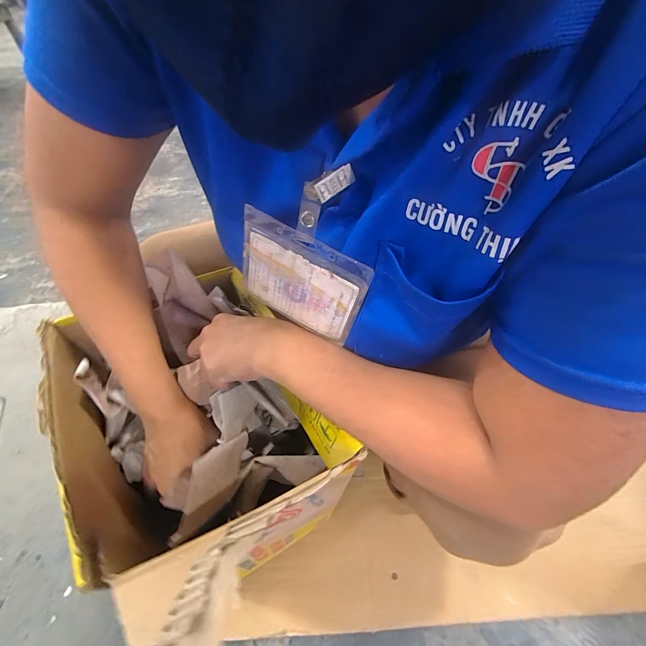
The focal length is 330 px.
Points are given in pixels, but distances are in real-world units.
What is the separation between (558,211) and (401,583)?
0.577 meters

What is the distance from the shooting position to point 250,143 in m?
0.209

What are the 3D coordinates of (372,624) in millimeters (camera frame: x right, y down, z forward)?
(71, 429, 464)

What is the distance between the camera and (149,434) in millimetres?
313

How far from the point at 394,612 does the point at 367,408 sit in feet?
1.471

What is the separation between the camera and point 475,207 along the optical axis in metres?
0.162

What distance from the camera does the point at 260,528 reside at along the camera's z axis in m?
0.220

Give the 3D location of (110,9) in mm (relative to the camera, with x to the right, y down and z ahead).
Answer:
(-113, -167, 173)

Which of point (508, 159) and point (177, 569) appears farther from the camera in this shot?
point (177, 569)

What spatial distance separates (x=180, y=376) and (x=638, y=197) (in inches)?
13.61

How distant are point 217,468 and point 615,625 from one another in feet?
2.086

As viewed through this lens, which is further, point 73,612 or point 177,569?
point 73,612

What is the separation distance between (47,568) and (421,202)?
30.26 inches

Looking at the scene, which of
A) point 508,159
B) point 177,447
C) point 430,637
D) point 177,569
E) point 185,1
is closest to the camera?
point 508,159

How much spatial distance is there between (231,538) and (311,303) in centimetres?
16.8

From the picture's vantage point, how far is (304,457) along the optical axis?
1.118 ft

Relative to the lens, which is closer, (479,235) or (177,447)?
(479,235)

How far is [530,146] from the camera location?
0.136 meters

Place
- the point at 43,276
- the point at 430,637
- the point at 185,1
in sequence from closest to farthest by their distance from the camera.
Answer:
the point at 185,1 → the point at 430,637 → the point at 43,276

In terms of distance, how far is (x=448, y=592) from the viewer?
19.36 inches

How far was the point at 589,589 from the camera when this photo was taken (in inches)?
19.48

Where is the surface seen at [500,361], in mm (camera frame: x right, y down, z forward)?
(98, 21, 179)

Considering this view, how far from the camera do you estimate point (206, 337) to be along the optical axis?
304 millimetres
